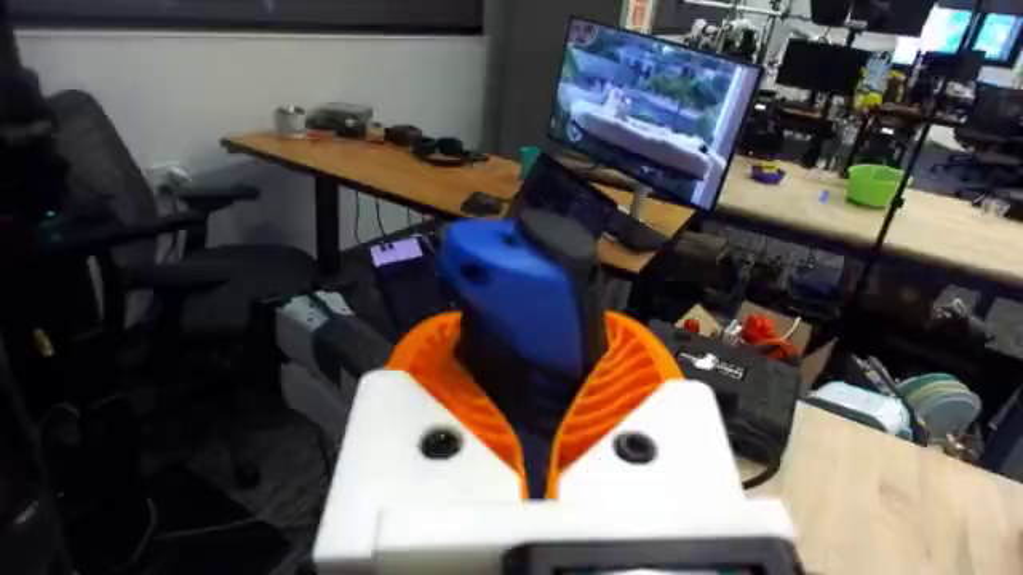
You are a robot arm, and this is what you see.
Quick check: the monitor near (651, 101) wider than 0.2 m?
Yes

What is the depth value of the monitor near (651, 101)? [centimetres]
Roughly 156.6 cm from the viewpoint.

